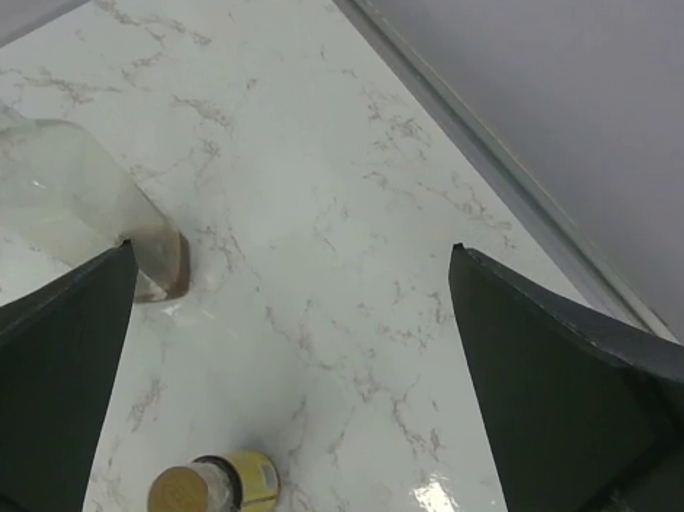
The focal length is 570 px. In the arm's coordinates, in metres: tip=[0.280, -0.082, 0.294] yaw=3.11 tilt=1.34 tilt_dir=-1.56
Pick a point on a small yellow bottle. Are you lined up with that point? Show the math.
Small yellow bottle: pixel (221, 492)
Where the gripper would land, going straight down: (354, 392)
Error right in the picture ≈ -0.055 m
Error up in the picture ≈ -0.059 m
Picture right, in the arm's axes = (cos(yaw), sin(yaw)) = (cos(3.11), sin(3.11)) = (-1.000, 0.032)
Picture up, in the arm's axes = (-sin(yaw), cos(yaw)) = (-0.032, -1.000)
Move = error right * picture right + error up * picture up = -0.055 * (-1.000, 0.032) + (-0.059) * (-0.032, -1.000) = (0.057, 0.057) m
Target = tip + move = (0.280, -0.082) + (0.057, 0.057) = (0.337, -0.025) m
Distance to move = sqrt(0.057^2 + 0.057^2) = 0.081 m
Lined up (within 0.02 m)? 0.081 >= 0.02, so no
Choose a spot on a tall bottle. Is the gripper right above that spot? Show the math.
Tall bottle: pixel (54, 186)
Where the gripper would land, going straight down: (354, 392)
Error right in the picture ≈ -0.133 m
Error up in the picture ≈ 0.077 m
Picture right, in the arm's axes = (cos(yaw), sin(yaw)) = (cos(3.11), sin(3.11)) = (-1.000, 0.032)
Picture up, in the arm's axes = (-sin(yaw), cos(yaw)) = (-0.032, -1.000)
Move = error right * picture right + error up * picture up = -0.133 * (-1.000, 0.032) + 0.077 * (-0.032, -1.000) = (0.131, -0.081) m
Target = tip + move = (0.280, -0.082) + (0.131, -0.081) = (0.411, -0.163) m
Distance to move = sqrt(0.131^2 + (-0.081)^2) = 0.154 m
Lined up (within 0.02 m)? 0.154 >= 0.02, so no
